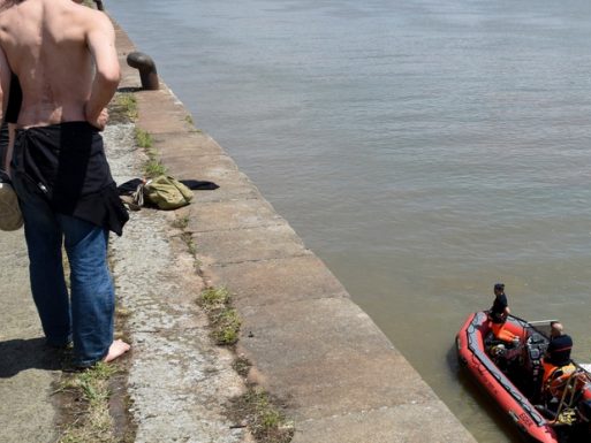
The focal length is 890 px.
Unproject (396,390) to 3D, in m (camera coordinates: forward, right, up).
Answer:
(4.03, 0.45, -0.76)

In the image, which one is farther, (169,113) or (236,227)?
(169,113)

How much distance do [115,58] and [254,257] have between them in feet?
7.81

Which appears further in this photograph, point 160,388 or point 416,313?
point 416,313

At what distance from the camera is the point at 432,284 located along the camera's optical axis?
10106 mm

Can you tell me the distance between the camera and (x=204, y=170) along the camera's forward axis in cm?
806

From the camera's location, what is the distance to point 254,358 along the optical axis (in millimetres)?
4316

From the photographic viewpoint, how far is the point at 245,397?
3910mm

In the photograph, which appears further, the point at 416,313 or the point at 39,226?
the point at 416,313

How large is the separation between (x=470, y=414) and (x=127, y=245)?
134 inches

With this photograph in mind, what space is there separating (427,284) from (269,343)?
5.85 m

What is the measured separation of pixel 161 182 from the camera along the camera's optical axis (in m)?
6.84

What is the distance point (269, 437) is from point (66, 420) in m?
0.85

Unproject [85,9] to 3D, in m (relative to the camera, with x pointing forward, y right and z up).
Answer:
(3.72, -0.88, 0.89)

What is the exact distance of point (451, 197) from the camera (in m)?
13.4

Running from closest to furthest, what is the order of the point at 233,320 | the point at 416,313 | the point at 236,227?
1. the point at 233,320
2. the point at 236,227
3. the point at 416,313

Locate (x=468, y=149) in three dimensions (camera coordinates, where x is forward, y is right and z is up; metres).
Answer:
(16.06, 3.07, 1.29)

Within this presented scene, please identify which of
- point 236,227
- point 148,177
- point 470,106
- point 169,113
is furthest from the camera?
point 470,106

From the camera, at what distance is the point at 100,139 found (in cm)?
388

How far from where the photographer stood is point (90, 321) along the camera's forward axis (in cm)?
395

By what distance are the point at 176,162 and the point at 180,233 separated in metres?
2.30

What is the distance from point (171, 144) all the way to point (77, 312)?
5.45 meters

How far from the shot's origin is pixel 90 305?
12.8 ft
